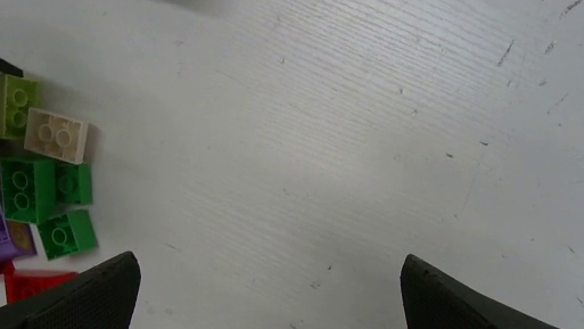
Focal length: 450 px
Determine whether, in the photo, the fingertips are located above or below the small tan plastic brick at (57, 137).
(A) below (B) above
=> (A)
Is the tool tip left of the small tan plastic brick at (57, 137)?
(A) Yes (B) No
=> (B)
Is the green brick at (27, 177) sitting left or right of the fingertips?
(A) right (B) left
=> (B)
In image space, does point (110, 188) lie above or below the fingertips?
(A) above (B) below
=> (A)
